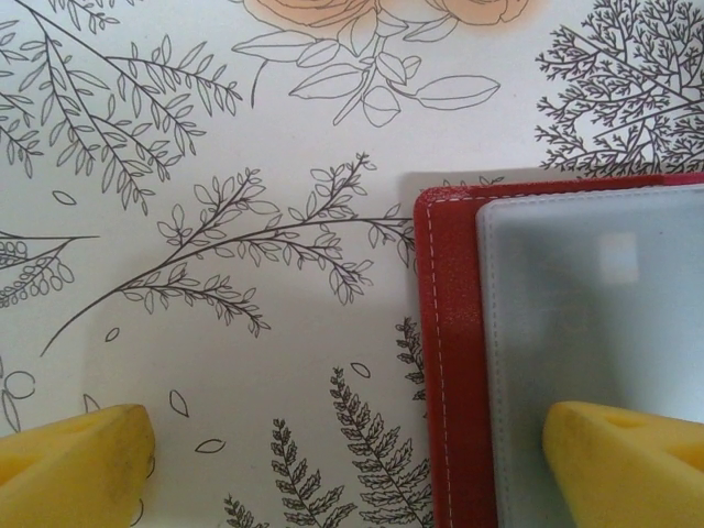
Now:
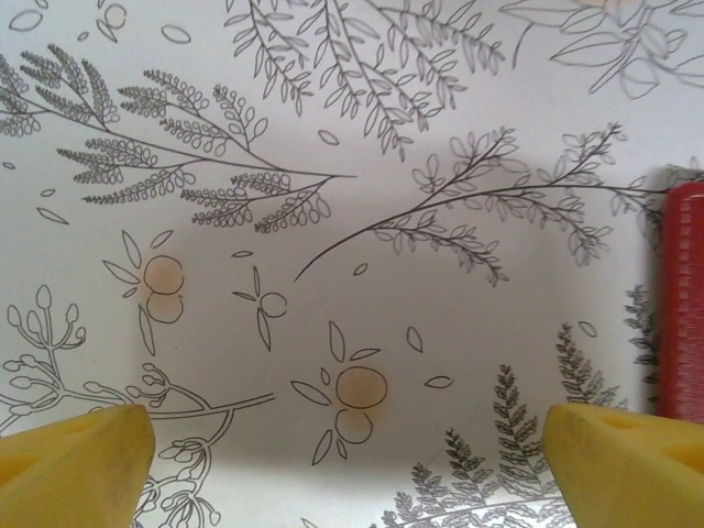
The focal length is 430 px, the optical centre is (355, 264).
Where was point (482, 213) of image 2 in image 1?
[235, 261]
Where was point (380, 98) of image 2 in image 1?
[115, 151]
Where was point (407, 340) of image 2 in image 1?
[171, 405]
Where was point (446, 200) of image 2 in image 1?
[195, 251]
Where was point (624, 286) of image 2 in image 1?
[393, 320]
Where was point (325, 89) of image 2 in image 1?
[55, 147]
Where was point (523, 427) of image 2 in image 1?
[306, 483]
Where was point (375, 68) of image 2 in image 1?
[107, 120]
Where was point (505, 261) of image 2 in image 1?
[265, 308]
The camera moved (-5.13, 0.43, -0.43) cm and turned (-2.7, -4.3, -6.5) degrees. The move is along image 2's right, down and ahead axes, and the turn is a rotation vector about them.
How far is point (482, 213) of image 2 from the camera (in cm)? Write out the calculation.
Match in image 1: (235, 261)
Lens distortion: small
With the camera's turn undone = (235, 261) rotated by (2.7, 4.3, 6.5) degrees = (271, 229)
Parallax in x = 271 − 482 = -211 px
Pixels from centre = 271 − 355 = -84 px
Depth = (focal length × move right − pixels from centre × move ahead) ÷ parallax = (430 × (-5.13) − (-84) × (-0.43)) ÷ (-211) = (-2205.9 − 36.12) ÷ (-211) = -2242.02 ÷ (-211) = 10.6 cm
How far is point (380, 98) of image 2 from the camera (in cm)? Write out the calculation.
Match in image 1: (115, 151)
Lens distortion: small
With the camera's turn undone = (115, 151) rotated by (2.7, 4.3, 6.5) degrees = (167, 109)
Parallax in x = 167 − 380 = -213 px
Pixels from centre = 167 − 355 = -188 px
Depth = (focal length × move right − pixels from centre × move ahead) ÷ parallax = (430 × (-5.13) − (-188) × (-0.43)) ÷ (-213) = (-2205.9 − 80.84) ÷ (-213) = -2286.74 ÷ (-213) = 10.7 cm
